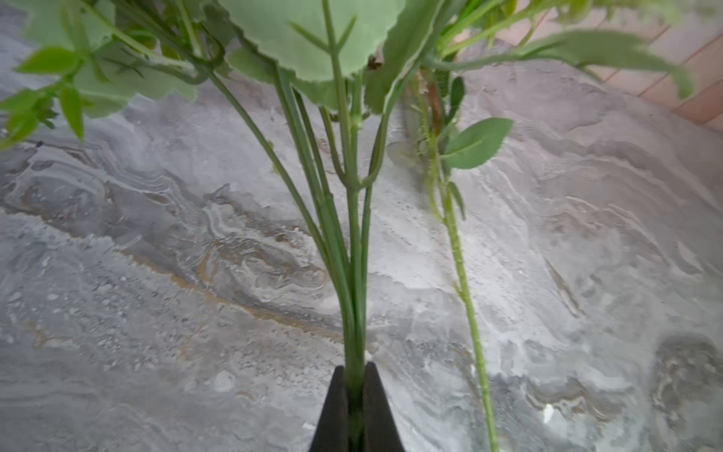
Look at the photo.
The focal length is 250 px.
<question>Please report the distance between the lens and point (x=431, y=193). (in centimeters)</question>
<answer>20.7cm</answer>
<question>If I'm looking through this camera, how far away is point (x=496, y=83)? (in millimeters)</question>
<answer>282mm</answer>
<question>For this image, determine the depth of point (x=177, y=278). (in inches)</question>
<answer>6.0in</answer>
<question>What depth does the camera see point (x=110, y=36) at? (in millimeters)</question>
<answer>91mm</answer>
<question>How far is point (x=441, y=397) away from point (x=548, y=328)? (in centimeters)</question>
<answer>10.7cm</answer>
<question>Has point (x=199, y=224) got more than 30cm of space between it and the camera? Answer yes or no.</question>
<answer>no</answer>
